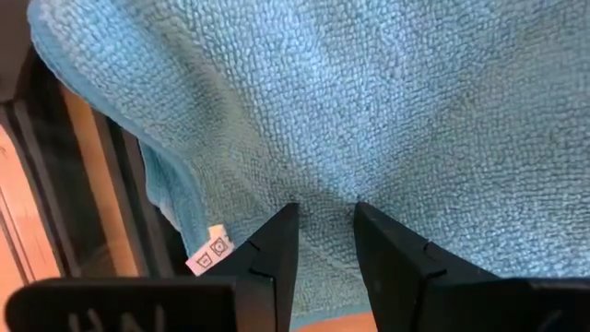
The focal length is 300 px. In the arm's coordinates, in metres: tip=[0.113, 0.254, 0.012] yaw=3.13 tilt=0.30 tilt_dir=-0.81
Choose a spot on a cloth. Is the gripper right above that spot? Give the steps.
Cloth: pixel (322, 211)
Spot straight below the gripper: (325, 219)
Gap right in the image ~ -0.001 m
Gap up in the image ~ 0.003 m
Image right, in the arm's axes = (cos(yaw), sin(yaw)) = (cos(3.13), sin(3.13)) = (-1.000, 0.012)
Image up, in the arm's axes = (-sin(yaw), cos(yaw)) = (-0.012, -1.000)
Move = gap right * image right + gap up * image up = -0.001 * (-1.000, 0.012) + 0.003 * (-0.012, -1.000) = (0.001, -0.003) m
New position = tip + move = (0.113, 0.254) + (0.001, -0.003) = (0.114, 0.251) m
Length of the move = sqrt(0.001**2 + (-0.003)**2) = 0.003 m
Lined up (within 0.02 m)? 0.003 < 0.02, so yes
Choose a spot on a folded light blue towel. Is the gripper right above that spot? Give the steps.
Folded light blue towel: pixel (317, 184)
Spot straight below the gripper: (325, 219)
Gap right in the image ~ -0.003 m
Gap up in the image ~ 0.014 m
Image right, in the arm's axes = (cos(yaw), sin(yaw)) = (cos(3.13), sin(3.13)) = (-1.000, 0.012)
Image up, in the arm's axes = (-sin(yaw), cos(yaw)) = (-0.012, -1.000)
Move = gap right * image right + gap up * image up = -0.003 * (-1.000, 0.012) + 0.014 * (-0.012, -1.000) = (0.003, -0.014) m
New position = tip + move = (0.113, 0.254) + (0.003, -0.014) = (0.116, 0.240) m
Length of the move = sqrt(0.003**2 + (-0.014)**2) = 0.014 m
Lined up (within 0.02 m)? 0.014 < 0.02, so yes
